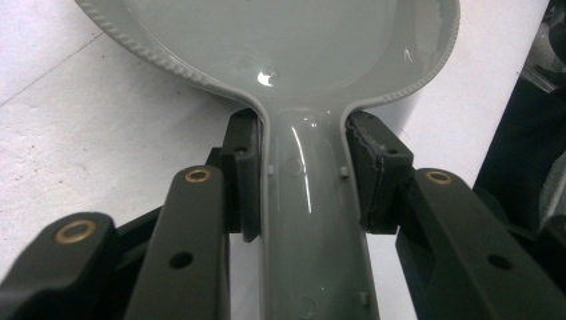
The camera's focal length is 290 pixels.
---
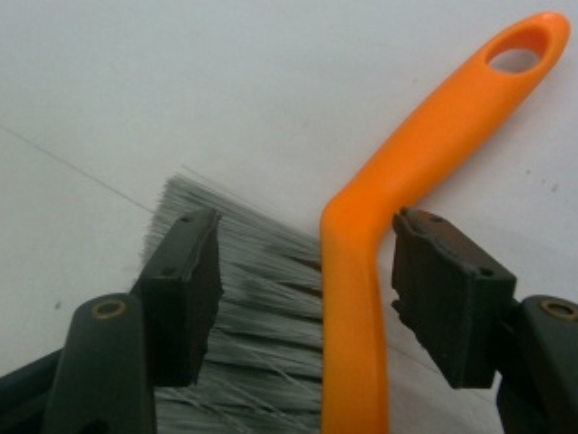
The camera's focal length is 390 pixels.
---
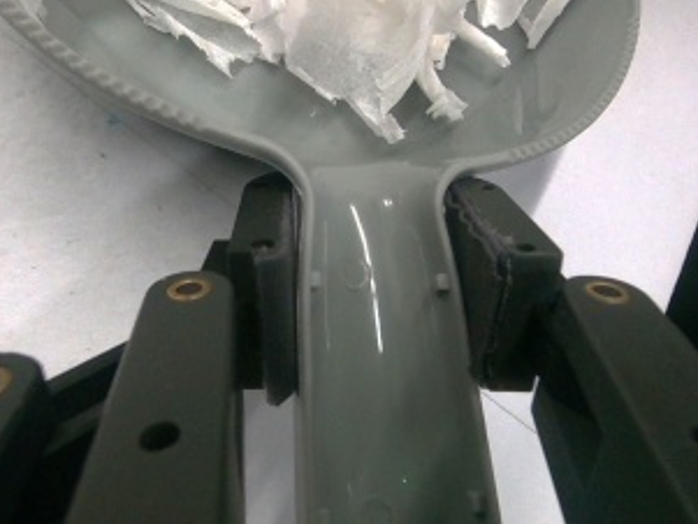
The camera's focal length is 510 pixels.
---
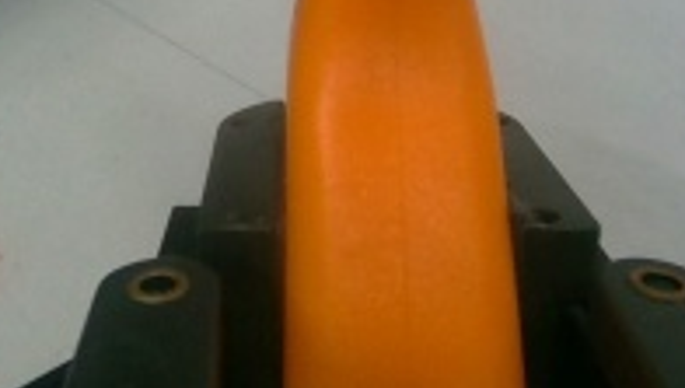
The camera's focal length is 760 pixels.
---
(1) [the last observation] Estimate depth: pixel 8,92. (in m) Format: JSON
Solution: {"result_m": 0.258}
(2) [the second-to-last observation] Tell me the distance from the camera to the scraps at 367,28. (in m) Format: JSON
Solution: {"result_m": 0.138}
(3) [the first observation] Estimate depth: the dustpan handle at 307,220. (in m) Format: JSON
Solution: {"result_m": 0.085}
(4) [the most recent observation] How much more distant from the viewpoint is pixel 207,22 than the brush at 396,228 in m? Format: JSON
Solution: {"result_m": 0.174}
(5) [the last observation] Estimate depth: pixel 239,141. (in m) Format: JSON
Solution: {"result_m": 0.096}
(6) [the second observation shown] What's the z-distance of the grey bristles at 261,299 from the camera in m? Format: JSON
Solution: {"result_m": 0.125}
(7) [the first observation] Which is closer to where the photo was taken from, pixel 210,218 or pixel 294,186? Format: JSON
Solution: {"result": "pixel 210,218"}
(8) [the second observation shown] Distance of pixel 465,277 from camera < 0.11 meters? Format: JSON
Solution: {"result": true}
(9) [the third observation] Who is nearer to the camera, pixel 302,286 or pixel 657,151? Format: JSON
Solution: {"result": "pixel 302,286"}
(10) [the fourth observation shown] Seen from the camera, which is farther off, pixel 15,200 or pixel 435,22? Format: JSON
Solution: {"result": "pixel 15,200"}
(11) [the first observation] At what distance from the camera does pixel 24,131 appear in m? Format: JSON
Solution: {"result_m": 0.117}
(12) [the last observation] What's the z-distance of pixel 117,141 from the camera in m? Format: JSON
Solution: {"result_m": 0.233}
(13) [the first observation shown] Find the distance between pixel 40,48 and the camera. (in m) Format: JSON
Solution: {"result_m": 0.129}
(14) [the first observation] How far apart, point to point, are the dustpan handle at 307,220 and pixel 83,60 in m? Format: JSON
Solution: {"result_m": 0.126}
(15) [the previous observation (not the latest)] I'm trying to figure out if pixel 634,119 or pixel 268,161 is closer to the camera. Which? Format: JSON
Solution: {"result": "pixel 268,161"}
